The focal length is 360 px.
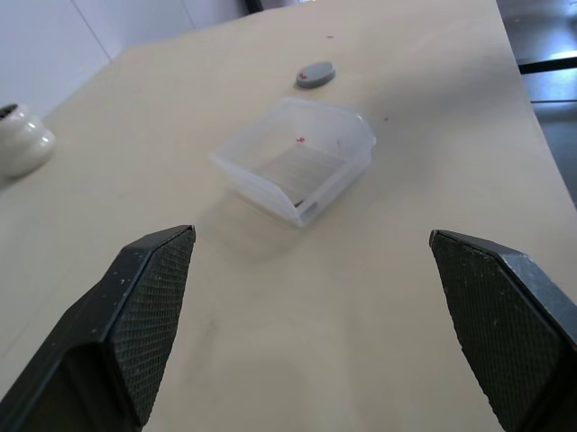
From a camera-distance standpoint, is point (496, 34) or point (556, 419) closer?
point (556, 419)

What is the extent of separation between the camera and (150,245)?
0.258ft

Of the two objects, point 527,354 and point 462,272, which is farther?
point 462,272

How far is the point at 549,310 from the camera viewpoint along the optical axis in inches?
2.36

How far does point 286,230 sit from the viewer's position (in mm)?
288

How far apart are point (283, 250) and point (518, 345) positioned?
0.214 metres

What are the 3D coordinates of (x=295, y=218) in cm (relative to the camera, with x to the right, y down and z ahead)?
(0.5, 0.1, 28.1)

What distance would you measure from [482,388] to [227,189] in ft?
1.005

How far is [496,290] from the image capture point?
7.1cm

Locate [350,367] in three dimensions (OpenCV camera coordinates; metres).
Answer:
(0.032, 0.077, 0.182)

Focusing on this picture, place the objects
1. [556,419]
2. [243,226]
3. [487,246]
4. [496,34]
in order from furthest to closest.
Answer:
[496,34] > [243,226] > [487,246] > [556,419]

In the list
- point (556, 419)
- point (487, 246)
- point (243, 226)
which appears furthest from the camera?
point (243, 226)

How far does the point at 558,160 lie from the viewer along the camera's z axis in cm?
26.3

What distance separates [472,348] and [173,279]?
2.76 inches

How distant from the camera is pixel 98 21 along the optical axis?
76.2 centimetres

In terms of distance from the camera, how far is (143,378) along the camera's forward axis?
6.7 cm

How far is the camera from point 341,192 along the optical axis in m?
0.299

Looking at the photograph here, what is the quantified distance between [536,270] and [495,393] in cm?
2.6

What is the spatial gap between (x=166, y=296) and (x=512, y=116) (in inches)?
13.22

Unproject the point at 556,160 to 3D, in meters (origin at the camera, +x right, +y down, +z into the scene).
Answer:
(0.201, -0.043, 0.263)

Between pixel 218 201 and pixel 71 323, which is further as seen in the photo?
pixel 218 201

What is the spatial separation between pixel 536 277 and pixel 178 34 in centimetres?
103.0

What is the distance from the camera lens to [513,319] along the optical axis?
0.217 ft
